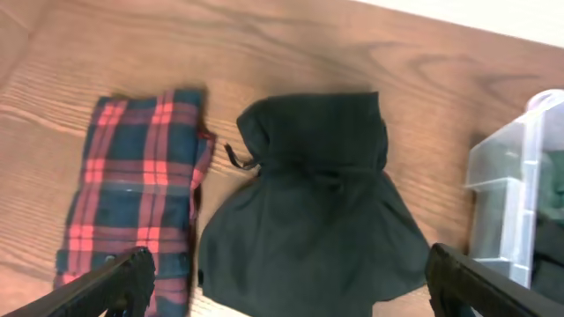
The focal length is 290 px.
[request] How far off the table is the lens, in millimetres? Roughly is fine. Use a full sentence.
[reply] The camera is 400 mm above the table.
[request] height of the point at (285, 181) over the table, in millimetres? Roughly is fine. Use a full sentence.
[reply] Measured up from the table, the point at (285, 181) is at 53 mm.
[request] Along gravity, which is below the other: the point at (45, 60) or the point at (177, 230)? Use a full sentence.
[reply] Of the point at (45, 60) and the point at (177, 230), the point at (45, 60) is lower.
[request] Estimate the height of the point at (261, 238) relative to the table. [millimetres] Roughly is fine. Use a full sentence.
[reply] The point at (261, 238) is 46 mm above the table.
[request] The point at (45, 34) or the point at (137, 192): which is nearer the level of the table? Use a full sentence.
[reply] Of the point at (45, 34) and the point at (137, 192), the point at (45, 34) is lower.
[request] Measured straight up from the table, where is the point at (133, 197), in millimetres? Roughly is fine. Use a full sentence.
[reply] Measured up from the table, the point at (133, 197) is at 59 mm.
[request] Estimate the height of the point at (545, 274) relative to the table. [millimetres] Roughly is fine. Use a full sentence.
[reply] The point at (545, 274) is 49 mm above the table.
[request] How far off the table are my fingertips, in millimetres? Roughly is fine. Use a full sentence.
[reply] The fingertips are 299 mm off the table.
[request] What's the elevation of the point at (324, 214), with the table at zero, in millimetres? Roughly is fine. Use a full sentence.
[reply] Measured up from the table, the point at (324, 214) is at 47 mm.
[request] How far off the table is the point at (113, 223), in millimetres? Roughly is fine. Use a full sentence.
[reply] The point at (113, 223) is 57 mm above the table.
